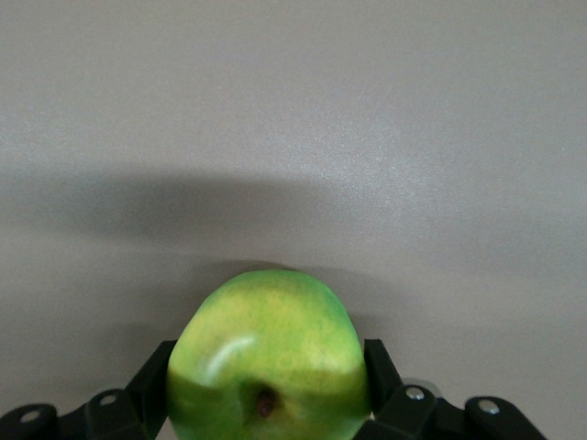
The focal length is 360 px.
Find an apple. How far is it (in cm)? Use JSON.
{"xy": [268, 362], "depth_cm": 12.3}
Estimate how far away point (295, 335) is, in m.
0.126
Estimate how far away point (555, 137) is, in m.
0.178
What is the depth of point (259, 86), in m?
0.170
